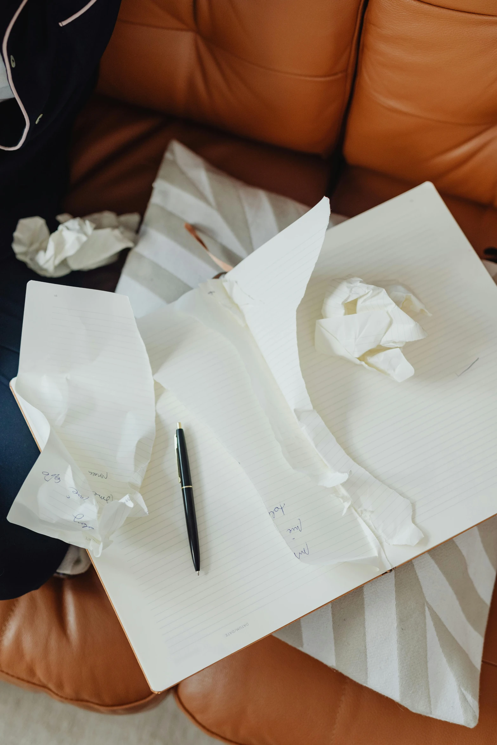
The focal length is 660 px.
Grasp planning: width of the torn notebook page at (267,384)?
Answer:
The torn notebook page at (267,384): about 99 millimeters.
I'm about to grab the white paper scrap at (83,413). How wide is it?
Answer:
Just about 112 millimeters.
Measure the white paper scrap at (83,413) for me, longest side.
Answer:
Somewhere around 229 millimeters.
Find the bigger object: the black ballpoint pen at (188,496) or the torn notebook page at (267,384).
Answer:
The bigger one is the torn notebook page.
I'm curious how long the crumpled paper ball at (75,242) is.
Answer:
Looks like 137 millimeters.
